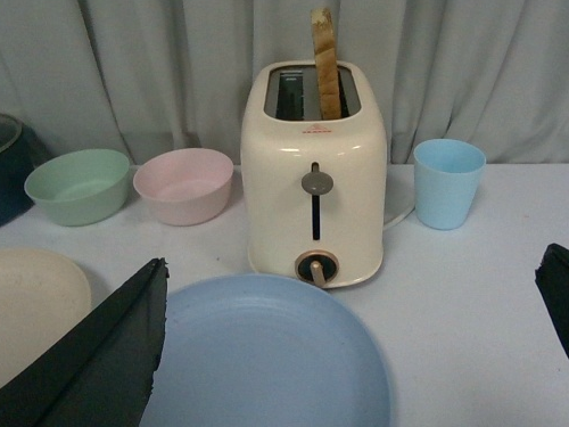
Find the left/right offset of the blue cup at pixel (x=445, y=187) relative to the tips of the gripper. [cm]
Just about 14.6 cm right.

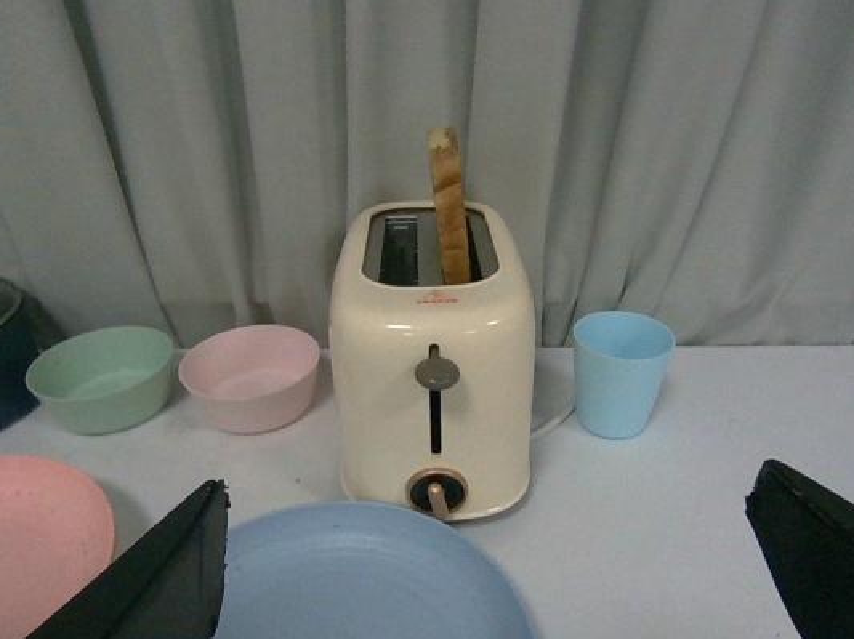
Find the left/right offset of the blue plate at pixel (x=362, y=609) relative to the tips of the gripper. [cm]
Just about 3.7 cm left.

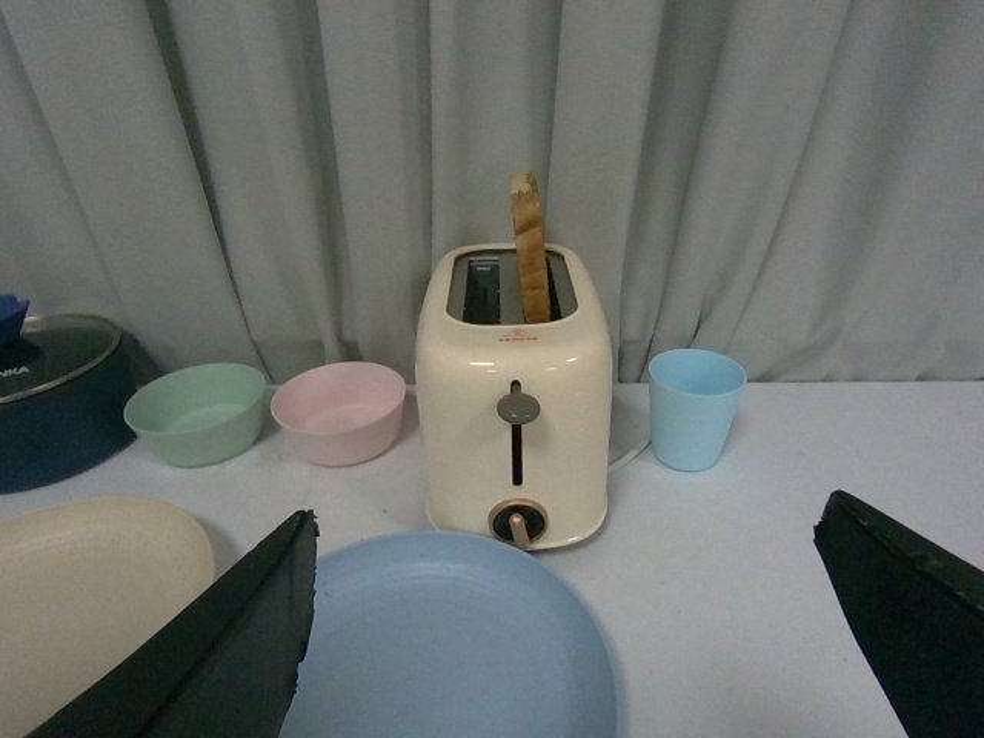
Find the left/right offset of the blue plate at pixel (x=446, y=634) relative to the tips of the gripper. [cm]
Just about 3.7 cm left.

